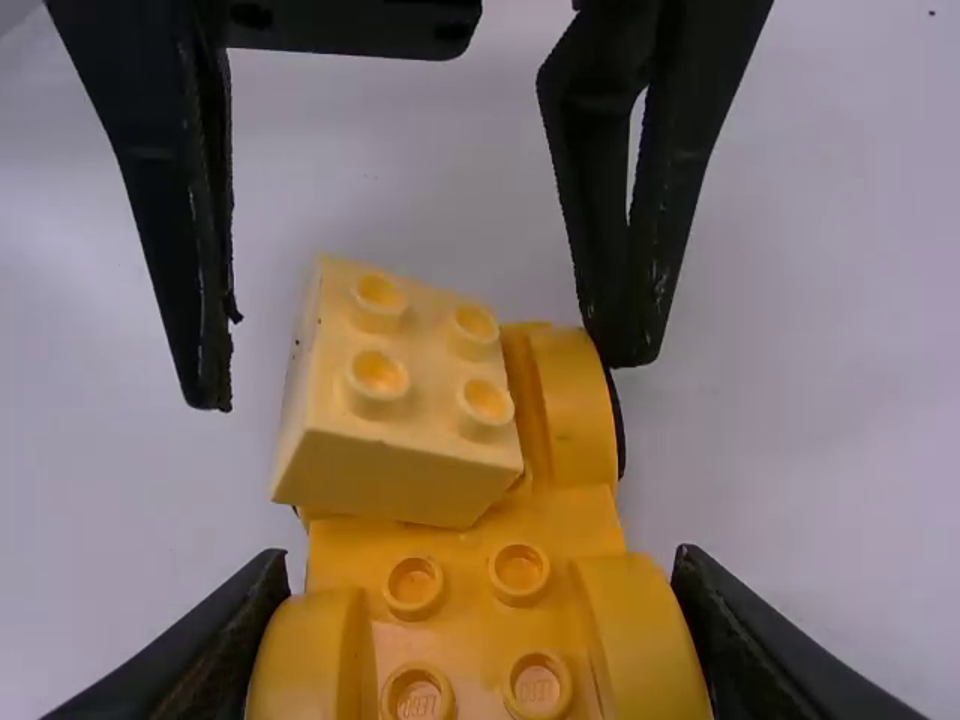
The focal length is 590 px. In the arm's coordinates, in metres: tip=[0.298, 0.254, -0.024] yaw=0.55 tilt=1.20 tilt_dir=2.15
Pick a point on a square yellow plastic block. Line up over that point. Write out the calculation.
Square yellow plastic block: pixel (398, 431)
Spot straight below the gripper: (486, 582)
Offset right in the picture ≈ -0.010 m
Offset up in the picture ≈ 0.009 m
Picture right, in the arm's axes = (cos(yaw), sin(yaw)) = (cos(0.55), sin(0.55)) = (0.853, 0.523)
Picture up, in the arm's axes = (-sin(yaw), cos(yaw)) = (-0.523, 0.853)
Move = offset right × picture right + offset up × picture up = -0.010 × (0.853, 0.523) + 0.009 × (-0.523, 0.853) = (-0.013, 0.002) m
New position = tip + move = (0.298, 0.254) + (-0.013, 0.002) = (0.285, 0.256) m
Length of the move = √((-0.013)² + 0.002²) = 0.013 m
Lined up before moving (within 0.02 m)? 0.013 < 0.02, so yes
